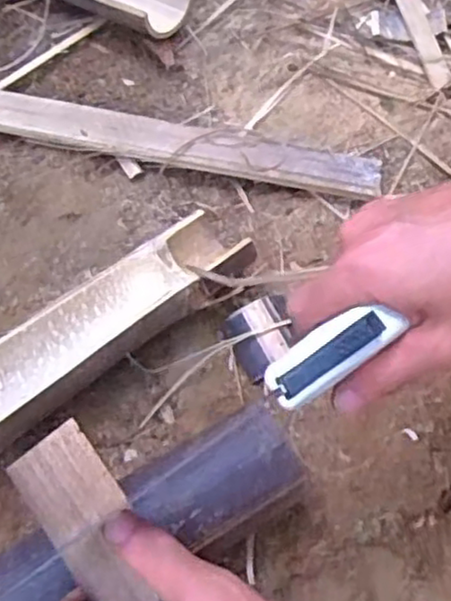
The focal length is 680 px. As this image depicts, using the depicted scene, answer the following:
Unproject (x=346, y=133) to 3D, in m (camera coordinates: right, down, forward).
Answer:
(0.106, -0.146, 0.583)

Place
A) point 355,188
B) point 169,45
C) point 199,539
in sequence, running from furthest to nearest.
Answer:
point 169,45 > point 355,188 > point 199,539

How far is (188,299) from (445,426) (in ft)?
0.632

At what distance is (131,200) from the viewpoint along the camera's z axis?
1.847 ft

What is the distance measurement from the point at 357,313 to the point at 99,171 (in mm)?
316

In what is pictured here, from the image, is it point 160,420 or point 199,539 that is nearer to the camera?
point 199,539

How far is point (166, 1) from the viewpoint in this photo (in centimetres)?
62.2

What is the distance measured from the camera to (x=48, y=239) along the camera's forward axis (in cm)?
53.9

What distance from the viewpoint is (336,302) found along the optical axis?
0.328 m

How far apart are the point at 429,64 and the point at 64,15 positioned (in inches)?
14.16

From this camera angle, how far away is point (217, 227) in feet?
1.830

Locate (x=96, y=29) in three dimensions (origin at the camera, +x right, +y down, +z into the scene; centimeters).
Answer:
(-12.7, -26.6, 63.4)

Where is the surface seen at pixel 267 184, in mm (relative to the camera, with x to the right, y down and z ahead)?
(35, -98, 566)

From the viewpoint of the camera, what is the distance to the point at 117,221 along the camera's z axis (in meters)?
0.553

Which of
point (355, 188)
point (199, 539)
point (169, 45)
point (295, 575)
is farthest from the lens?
point (169, 45)

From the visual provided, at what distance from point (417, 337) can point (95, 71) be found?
1.423 feet

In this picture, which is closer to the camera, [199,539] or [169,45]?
[199,539]

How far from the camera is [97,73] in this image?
2.029ft

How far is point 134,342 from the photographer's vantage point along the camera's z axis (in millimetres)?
467

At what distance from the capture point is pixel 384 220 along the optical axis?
0.324 m

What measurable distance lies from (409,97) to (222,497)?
385mm

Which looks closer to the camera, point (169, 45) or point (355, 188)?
point (355, 188)

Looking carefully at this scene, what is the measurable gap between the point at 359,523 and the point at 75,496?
0.657 ft
